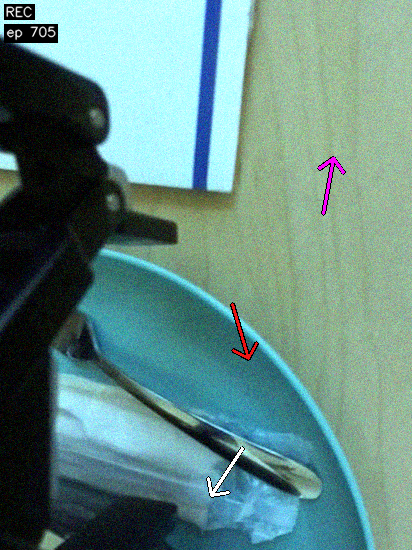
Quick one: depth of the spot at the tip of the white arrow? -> 0.188 m.
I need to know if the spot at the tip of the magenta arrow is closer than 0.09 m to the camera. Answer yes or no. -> No.
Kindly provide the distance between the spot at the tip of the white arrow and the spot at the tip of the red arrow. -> 0.059 m.
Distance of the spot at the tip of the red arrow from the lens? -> 0.180 m.
